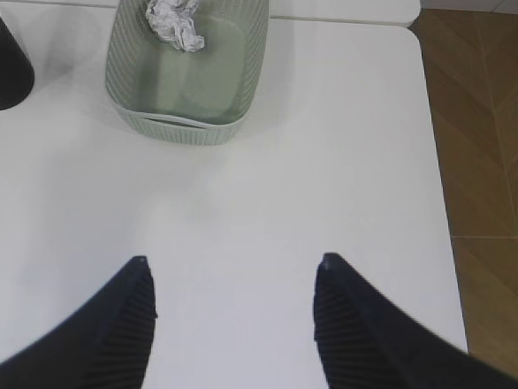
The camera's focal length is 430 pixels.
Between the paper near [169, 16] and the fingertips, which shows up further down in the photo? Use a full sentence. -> The fingertips are further down in the photo.
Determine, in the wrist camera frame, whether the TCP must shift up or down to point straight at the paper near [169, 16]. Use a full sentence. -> For pointing at the paper, the required shift in the wrist image is up.
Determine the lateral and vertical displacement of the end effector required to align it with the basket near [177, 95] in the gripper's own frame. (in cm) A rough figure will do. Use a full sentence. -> The alignment correction needed for the basket near [177, 95] in the gripper frame is 6 centimeters left and 6 centimeters down.
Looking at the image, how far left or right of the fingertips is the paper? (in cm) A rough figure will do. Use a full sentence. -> Relative to the jaws, the side-to-side position of the paper is 6 centimeters left.
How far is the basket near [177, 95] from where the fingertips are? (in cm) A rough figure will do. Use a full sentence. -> Measured at the fingertips, my distance to the basket is 42 centimeters.
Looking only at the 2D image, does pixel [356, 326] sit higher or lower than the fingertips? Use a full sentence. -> Pixel [356, 326] is lower in the 2D image.
